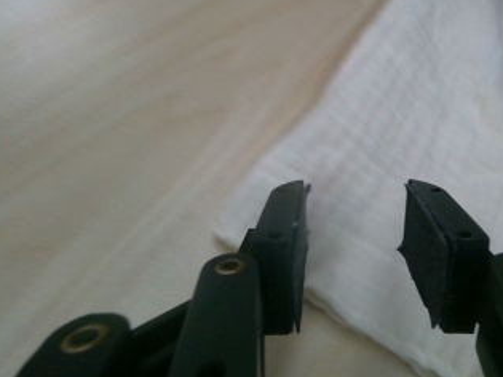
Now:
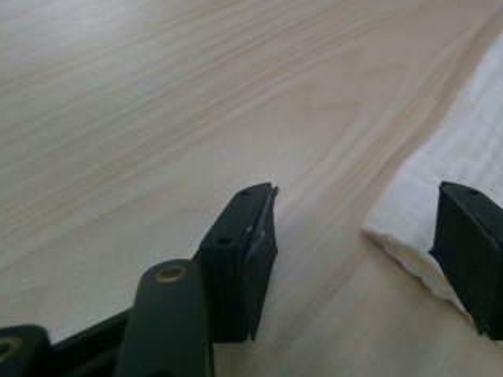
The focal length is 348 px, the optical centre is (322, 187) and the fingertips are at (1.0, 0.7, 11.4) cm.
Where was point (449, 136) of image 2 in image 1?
[307, 128]
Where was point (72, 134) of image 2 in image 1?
out of view
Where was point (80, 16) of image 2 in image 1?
out of view
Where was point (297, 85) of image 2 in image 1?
[158, 97]
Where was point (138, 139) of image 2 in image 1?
out of view
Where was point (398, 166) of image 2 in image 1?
[254, 168]
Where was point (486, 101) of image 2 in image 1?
[352, 86]
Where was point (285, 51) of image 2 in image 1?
[145, 62]
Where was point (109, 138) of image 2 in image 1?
out of view
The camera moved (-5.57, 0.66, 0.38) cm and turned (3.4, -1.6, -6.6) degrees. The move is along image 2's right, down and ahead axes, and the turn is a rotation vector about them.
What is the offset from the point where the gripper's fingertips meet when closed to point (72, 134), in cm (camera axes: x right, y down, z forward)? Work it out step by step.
Match in image 1: out of view, so can't triangulate
Estimated depth ≈ 12.3 cm
Right of the camera ≈ -9.0 cm
Down from the camera ≈ -1.9 cm
Offset = (right, down, depth) - fingertips = (-9.0, -1.9, 12.3) - (1.0, 0.7, 11.4) = (-10.0, -2.6, 0.9) cm
Between the fingers? no
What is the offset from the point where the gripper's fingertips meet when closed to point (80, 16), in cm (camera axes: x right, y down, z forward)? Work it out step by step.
Match in image 1: out of view, so can't triangulate
Estimated depth ≈ 14.6 cm
Right of the camera = (x - centre x) * depth / focal length = (80 - 322) * 14.6 / 348 = -10.2 cm
Down from the camera = (y - centre y) * depth / focal length = (16 - 187) * 14.6 / 348 = -7.2 cm
Offset = (right, down, depth) - fingertips = (-10.2, -7.2, 14.6) - (1.0, 0.7, 11.4) = (-11.2, -7.9, 3.2) cm
Between the fingers? no
